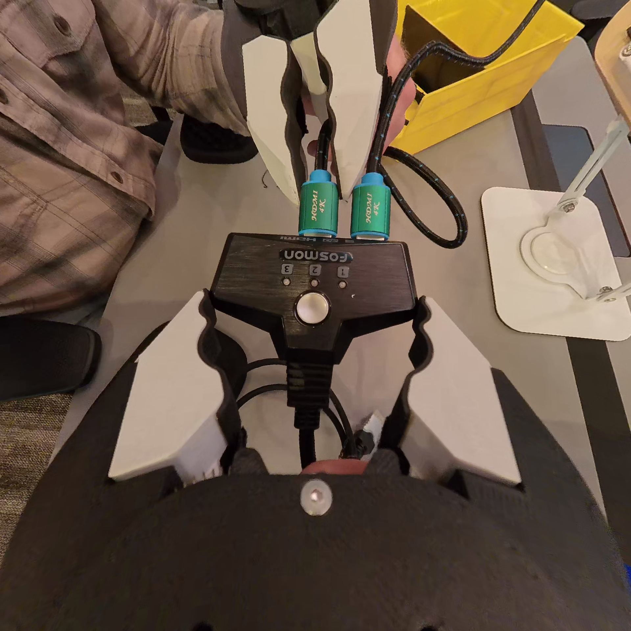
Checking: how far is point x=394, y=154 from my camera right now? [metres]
0.176 metres
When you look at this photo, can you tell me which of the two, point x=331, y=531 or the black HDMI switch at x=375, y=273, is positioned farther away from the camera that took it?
The black HDMI switch at x=375, y=273
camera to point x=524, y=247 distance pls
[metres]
0.356 metres
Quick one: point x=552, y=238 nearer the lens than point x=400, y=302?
No
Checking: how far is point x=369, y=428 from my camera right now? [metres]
0.280 metres
